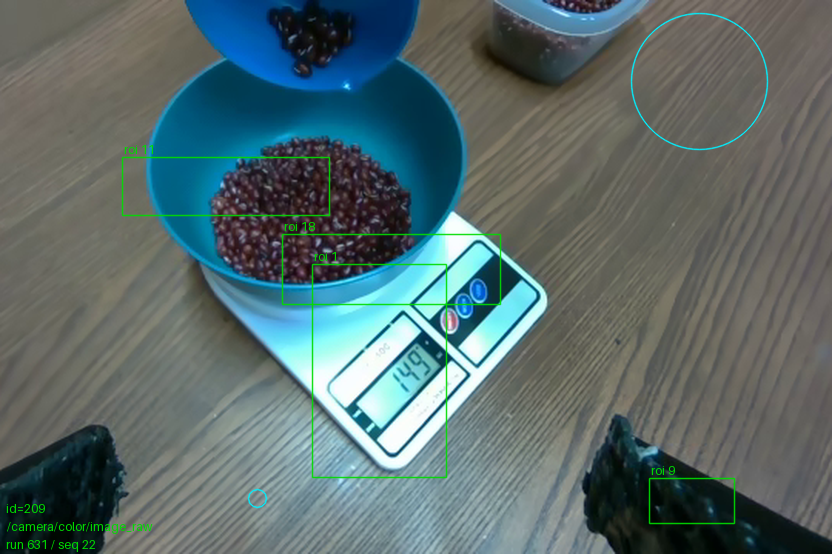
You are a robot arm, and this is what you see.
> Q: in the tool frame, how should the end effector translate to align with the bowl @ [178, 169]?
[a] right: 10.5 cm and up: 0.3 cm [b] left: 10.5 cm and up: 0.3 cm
b
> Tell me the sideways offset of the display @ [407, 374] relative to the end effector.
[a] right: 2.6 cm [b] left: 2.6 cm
a
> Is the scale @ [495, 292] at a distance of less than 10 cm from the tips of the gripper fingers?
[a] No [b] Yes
a
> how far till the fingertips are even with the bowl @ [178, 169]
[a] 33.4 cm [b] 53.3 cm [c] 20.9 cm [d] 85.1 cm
c
